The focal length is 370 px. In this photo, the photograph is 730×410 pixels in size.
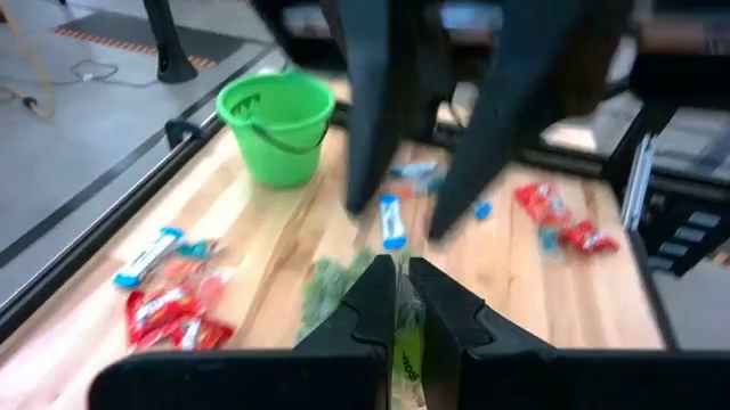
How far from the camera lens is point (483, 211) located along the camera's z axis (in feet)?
1.897

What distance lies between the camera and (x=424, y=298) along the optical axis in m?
0.081

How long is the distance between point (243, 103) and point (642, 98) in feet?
1.803

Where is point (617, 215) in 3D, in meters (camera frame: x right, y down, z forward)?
(0.413, 0.012, 0.606)

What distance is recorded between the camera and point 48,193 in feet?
5.612

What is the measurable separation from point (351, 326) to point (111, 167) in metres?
2.230

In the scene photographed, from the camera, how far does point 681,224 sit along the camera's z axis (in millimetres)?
669

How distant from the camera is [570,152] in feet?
2.280

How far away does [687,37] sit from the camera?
0.106 metres

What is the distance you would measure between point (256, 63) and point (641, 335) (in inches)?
114.54

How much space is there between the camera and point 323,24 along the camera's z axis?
0.156 m

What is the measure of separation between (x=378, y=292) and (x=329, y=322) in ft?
0.054

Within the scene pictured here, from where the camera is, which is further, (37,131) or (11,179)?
(37,131)

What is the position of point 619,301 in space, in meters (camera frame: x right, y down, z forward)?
(0.334, 0.123, 0.486)

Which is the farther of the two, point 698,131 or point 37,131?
point 698,131

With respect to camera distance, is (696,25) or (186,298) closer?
(696,25)

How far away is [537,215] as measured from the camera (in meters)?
0.579
